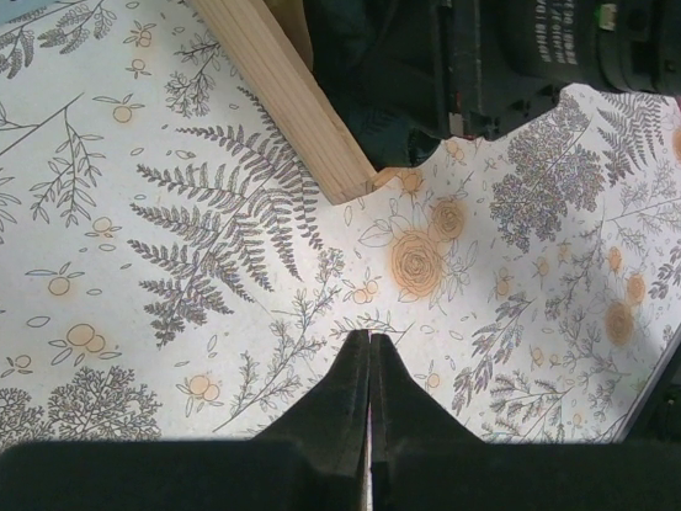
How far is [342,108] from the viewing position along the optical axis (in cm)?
27.6

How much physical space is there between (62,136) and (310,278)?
0.463 ft

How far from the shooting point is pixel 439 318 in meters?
0.348

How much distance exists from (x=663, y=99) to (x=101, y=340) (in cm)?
54.0

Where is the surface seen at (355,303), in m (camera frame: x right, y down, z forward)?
(0.010, 0.029, 0.320)

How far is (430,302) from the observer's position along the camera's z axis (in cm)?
34.6

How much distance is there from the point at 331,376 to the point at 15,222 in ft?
0.656

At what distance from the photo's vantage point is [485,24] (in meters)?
0.179

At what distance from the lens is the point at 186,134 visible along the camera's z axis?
0.283 m

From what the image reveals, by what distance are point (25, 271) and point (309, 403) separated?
202 mm

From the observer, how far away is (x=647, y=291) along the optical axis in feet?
1.522

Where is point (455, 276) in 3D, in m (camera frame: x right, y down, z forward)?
(0.079, 0.014, 0.358)

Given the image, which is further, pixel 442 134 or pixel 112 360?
pixel 112 360

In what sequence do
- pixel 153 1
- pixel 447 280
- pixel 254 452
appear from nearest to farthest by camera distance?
pixel 254 452 < pixel 153 1 < pixel 447 280

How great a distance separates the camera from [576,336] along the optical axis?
0.411 metres

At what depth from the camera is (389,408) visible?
8.9cm

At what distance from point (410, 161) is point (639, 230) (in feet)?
1.009

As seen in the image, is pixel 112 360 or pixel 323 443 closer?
pixel 323 443

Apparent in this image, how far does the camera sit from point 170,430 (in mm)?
264

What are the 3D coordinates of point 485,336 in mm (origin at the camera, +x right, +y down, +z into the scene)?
(103, 57, 366)

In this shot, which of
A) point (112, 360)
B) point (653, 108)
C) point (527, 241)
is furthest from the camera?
point (653, 108)

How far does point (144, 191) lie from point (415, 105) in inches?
5.47
